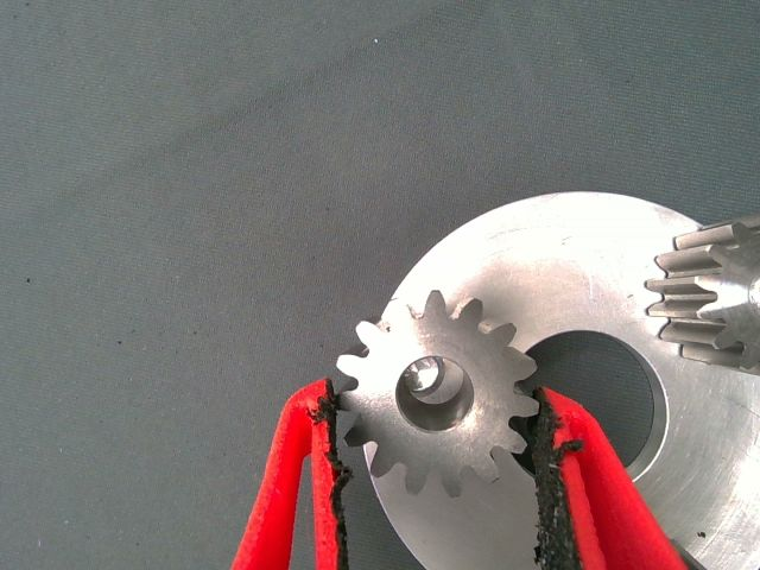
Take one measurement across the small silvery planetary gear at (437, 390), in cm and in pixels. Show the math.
Actual span ≈ 3.9 cm
Opposite edges: (430, 294), (445, 489)
Apparent span = √((445 - 430)² + (489 - 294)²) = 196 px
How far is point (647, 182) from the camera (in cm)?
14.6
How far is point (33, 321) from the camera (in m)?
0.156
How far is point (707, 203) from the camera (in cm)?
14.5
